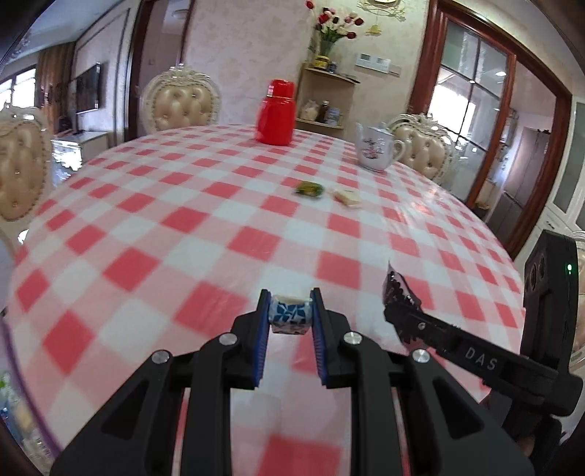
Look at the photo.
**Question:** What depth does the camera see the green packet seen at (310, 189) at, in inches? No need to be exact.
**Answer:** 16

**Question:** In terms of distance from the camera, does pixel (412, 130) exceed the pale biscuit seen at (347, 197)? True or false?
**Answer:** True.

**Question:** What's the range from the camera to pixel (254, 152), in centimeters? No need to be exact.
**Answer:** 61

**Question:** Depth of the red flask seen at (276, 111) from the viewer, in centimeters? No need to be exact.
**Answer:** 64

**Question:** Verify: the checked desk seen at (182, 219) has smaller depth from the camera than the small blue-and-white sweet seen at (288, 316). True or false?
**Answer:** False.

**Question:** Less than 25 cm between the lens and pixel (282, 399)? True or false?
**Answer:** True.

